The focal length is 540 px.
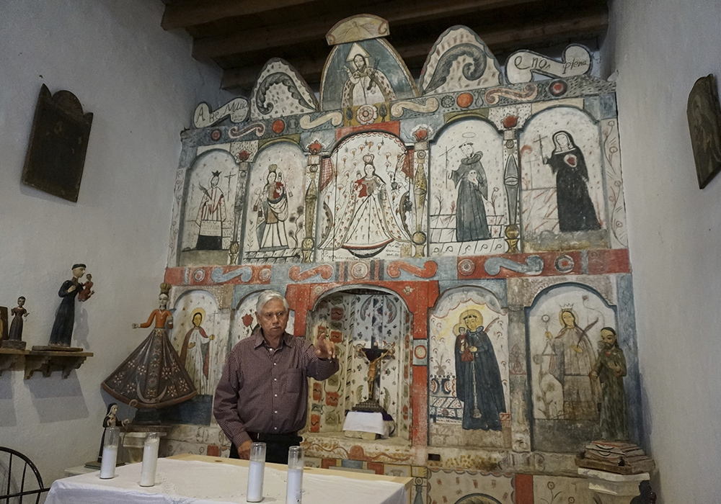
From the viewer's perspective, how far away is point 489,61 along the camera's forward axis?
19.9 ft

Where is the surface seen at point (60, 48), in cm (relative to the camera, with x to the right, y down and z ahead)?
(-307, -208, 549)

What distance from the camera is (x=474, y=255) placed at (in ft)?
18.4

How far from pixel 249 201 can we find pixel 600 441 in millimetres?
4643

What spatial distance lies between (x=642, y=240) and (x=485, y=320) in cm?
161

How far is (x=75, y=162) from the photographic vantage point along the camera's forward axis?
5.57m

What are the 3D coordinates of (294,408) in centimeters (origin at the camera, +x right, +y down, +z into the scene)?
(-49, 117, 402)

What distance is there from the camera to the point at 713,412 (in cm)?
306

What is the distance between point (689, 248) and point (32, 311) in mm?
5506

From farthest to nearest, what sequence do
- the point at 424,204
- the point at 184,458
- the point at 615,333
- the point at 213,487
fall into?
the point at 424,204, the point at 615,333, the point at 184,458, the point at 213,487

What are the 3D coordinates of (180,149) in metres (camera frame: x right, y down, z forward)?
(-2.42, -1.38, 7.23)

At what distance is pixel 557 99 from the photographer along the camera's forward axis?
5.74 meters

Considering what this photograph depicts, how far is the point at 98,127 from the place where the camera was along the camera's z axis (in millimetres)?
5957

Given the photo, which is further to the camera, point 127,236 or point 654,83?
point 127,236

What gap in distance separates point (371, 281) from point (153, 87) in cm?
377

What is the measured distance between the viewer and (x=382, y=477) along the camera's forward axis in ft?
10.2

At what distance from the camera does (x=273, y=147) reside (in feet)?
22.4

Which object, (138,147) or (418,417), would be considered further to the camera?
(138,147)

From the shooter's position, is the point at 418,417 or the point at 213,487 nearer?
the point at 213,487

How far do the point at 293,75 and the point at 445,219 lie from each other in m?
2.76

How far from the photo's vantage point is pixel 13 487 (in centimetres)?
476

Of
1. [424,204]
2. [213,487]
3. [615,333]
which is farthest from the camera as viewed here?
[424,204]

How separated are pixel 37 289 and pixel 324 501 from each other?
4.01 meters
